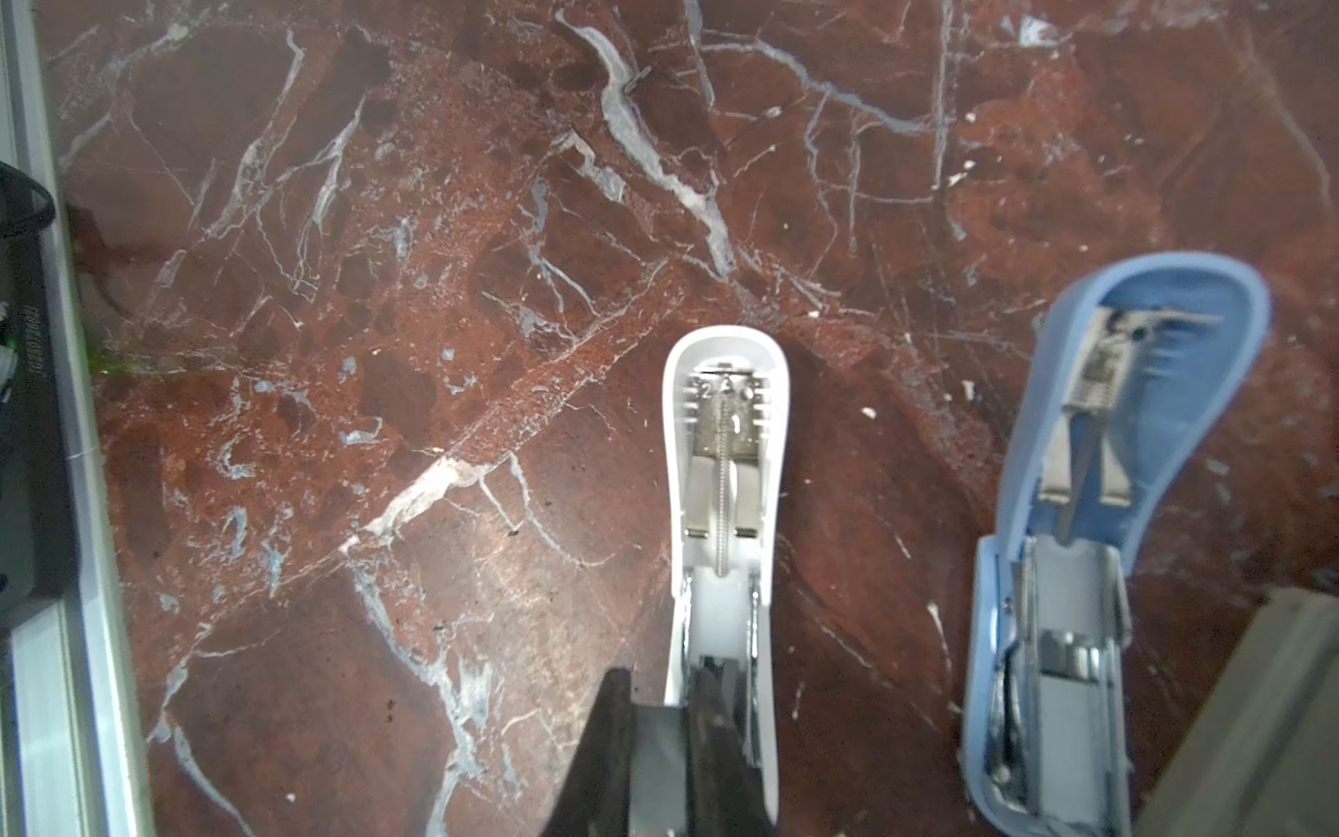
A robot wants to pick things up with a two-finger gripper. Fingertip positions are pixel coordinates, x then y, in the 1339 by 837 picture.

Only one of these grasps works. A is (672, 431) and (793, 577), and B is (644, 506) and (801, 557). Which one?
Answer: B

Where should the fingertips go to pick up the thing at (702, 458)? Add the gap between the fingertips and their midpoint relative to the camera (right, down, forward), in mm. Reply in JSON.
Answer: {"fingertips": [[636, 535], [819, 550]], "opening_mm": 47, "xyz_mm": [18, 29, 122]}

